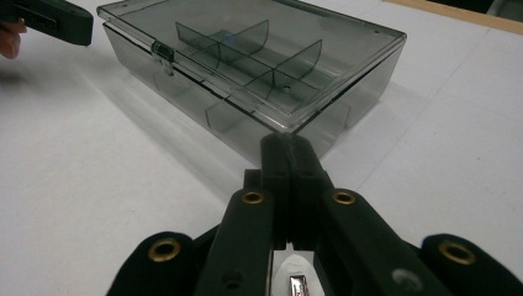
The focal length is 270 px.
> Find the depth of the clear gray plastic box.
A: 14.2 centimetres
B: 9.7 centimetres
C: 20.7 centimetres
C
